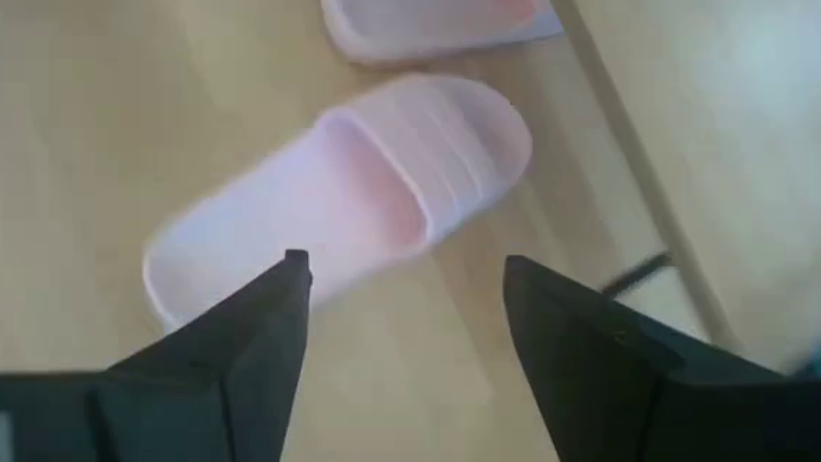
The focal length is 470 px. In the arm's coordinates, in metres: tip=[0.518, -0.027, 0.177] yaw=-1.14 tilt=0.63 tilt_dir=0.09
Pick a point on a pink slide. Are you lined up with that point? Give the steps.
Pink slide: at (342, 196)
Going straight down, the gripper lands at: (318, 296)
Offset right in the image: about 0.011 m
Offset up in the image: about 0.058 m
Image right, in the arm's axes = (cos(yaw), sin(yaw)) = (cos(-1.14), sin(-1.14)) = (0.418, -0.909)
Image up, in the arm's axes = (-sin(yaw), cos(yaw)) = (0.909, 0.418)
Move = offset right * image right + offset up * image up = 0.011 * (0.418, -0.909) + 0.058 * (0.909, 0.418) = (0.057, 0.014) m
Target = tip + move = (0.518, -0.027) + (0.057, 0.014) = (0.575, -0.013) m
Length of the move = sqrt(0.057^2 + 0.014^2) = 0.059 m
Lined up (within 0.02 m)? 0.059 >= 0.02, so no
